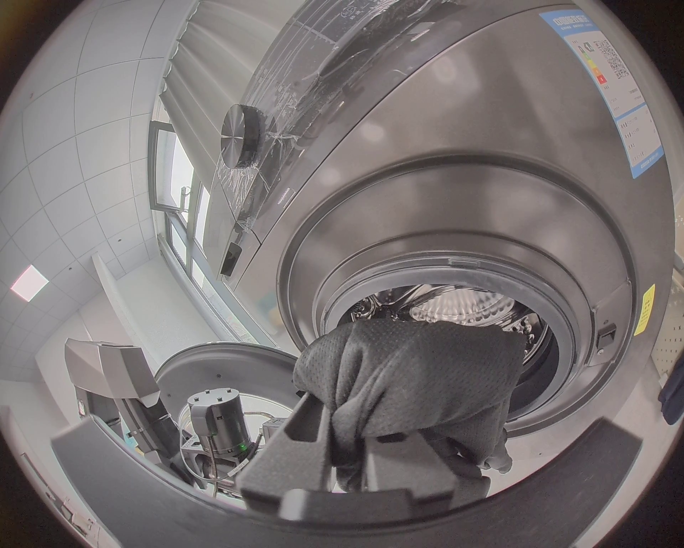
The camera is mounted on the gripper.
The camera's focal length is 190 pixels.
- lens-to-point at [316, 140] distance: 0.114 metres
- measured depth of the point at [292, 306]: 0.266 metres
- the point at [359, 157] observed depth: 0.110 metres
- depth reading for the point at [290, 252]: 0.199 metres
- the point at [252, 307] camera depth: 0.333 metres
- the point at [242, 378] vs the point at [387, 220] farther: the point at [242, 378]
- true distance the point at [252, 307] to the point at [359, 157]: 0.322 metres
